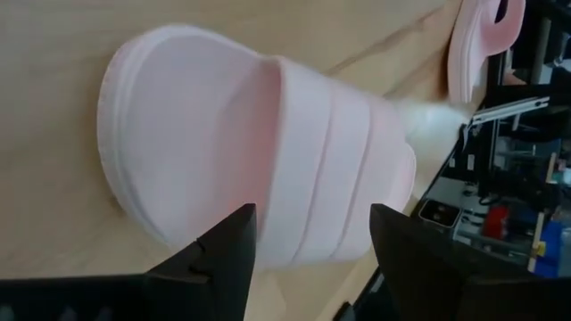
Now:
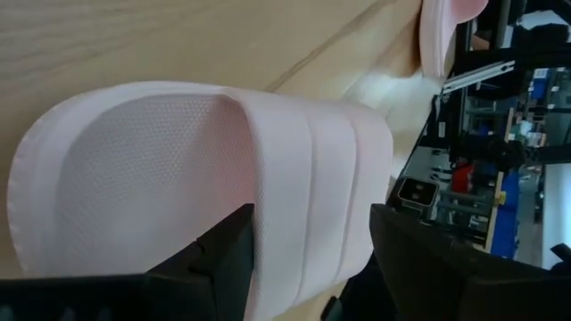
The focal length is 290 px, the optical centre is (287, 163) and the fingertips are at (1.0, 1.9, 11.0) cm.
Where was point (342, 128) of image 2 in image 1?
[360, 114]
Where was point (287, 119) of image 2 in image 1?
[317, 98]
